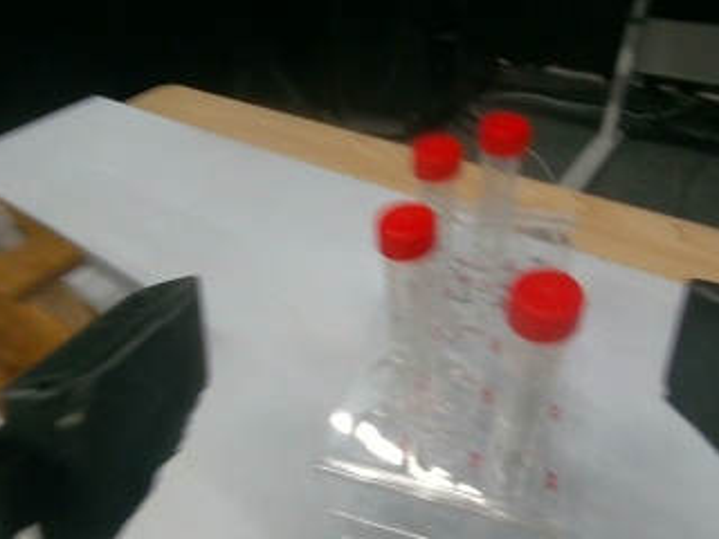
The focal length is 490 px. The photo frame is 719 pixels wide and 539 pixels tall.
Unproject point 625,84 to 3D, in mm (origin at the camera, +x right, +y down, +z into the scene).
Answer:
(792, -552, 1403)

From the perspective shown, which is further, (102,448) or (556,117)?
(556,117)

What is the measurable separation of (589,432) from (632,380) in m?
0.043

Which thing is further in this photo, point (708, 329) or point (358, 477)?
point (358, 477)

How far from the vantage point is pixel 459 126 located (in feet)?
5.727

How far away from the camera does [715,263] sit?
1.080 ft

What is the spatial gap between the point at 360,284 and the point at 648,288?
0.183 metres

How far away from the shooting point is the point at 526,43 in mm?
1985

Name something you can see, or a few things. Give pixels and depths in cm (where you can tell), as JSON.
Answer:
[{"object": "clear rack", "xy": [439, 472]}, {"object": "tubes", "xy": [524, 394], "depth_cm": 16.0}]

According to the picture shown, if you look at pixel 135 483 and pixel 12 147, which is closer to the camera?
pixel 135 483

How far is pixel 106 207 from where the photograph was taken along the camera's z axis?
42.4cm

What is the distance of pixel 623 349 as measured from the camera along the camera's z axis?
26.8 centimetres

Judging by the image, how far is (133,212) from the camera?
1.365 ft

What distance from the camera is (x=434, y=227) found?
0.161 m

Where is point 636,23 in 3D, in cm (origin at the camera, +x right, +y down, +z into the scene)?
(76.6, -68.0, 129.8)

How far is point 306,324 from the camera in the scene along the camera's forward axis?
0.304m

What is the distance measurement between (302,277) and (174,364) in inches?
10.12

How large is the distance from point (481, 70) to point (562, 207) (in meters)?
1.606
